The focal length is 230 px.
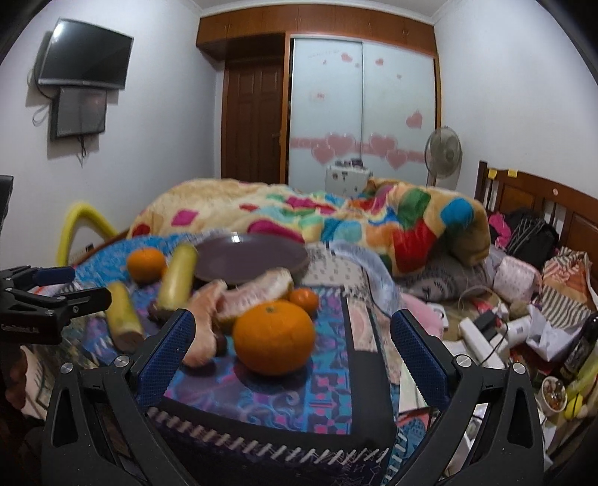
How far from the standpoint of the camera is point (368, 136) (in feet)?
6.222

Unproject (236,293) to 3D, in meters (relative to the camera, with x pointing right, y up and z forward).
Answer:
(-0.059, -0.048, 0.238)

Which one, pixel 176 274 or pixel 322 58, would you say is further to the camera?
pixel 322 58

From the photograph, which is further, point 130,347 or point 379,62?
point 379,62

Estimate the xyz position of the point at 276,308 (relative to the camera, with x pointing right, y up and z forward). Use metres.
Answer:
(-0.012, -0.047, 0.177)

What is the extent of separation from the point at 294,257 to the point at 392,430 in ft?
0.907

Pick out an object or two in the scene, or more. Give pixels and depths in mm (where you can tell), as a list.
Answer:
- plate (250, 261): 360 mm
- wooden headboard (541, 201)
- big orange (274, 338): 153 mm

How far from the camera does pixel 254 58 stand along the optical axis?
215.8cm

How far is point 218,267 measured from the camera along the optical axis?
1.098 feet

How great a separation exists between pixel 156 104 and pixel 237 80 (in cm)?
134.3

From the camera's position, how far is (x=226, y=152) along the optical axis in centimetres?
269.9

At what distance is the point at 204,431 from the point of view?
11.4cm

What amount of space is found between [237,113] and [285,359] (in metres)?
3.000

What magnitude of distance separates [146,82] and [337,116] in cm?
171.8

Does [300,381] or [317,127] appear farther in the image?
[317,127]

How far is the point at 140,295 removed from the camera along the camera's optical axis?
0.842 feet

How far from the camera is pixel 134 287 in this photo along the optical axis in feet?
0.887

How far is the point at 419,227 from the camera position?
1.947ft
